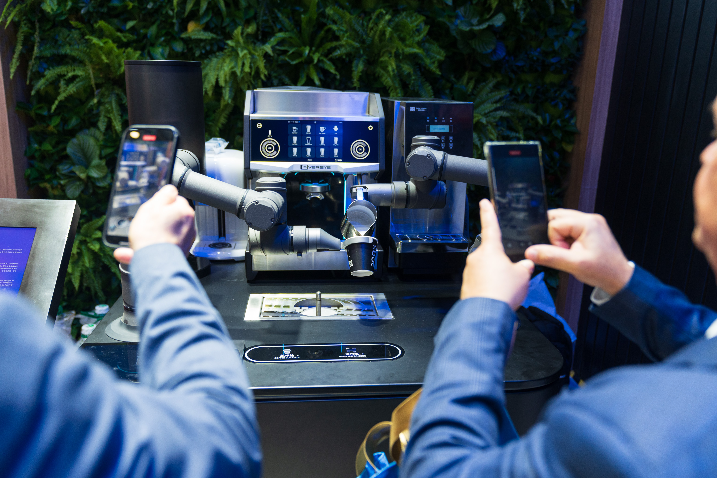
How long is the phone case at pixel column 117, row 165 in reality?
A: 294 millimeters
B: 157 millimeters
=> B: 157 millimeters
How far is it from the phone case at pixel column 117, row 165 over to the smartphone at pixel column 138, row 176? No need to be exact.
=> 32 millimeters
At what distance from the camera does the smartphone at pixel column 138, row 176 appear?
A: 1089 millimeters
B: 724 millimeters
C: 2465 millimeters
D: 1638 millimeters
=> B: 724 millimeters
